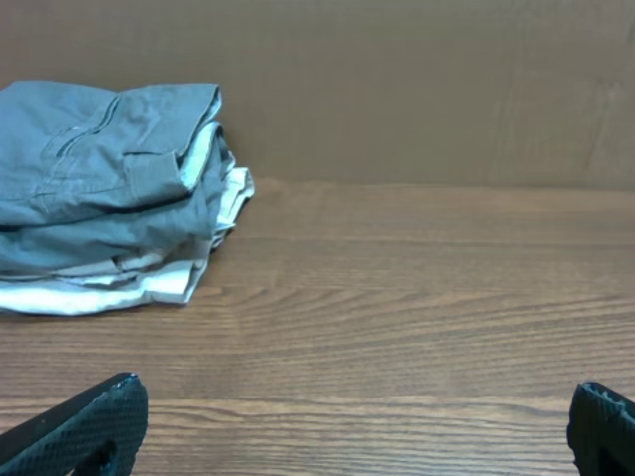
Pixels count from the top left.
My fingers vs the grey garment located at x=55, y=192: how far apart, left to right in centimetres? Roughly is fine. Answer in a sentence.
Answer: Lining my fingers up with the grey garment takes a sideways move of 23 cm left.
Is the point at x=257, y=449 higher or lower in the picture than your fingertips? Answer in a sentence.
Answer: In the picture, the point at x=257, y=449 appears lower than the fingertips.
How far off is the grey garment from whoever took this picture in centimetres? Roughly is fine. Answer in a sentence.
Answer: In this image, the depth of the grey garment is roughly 34 cm.
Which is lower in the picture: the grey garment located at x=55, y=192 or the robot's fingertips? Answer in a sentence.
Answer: The robot's fingertips are lower in the picture.
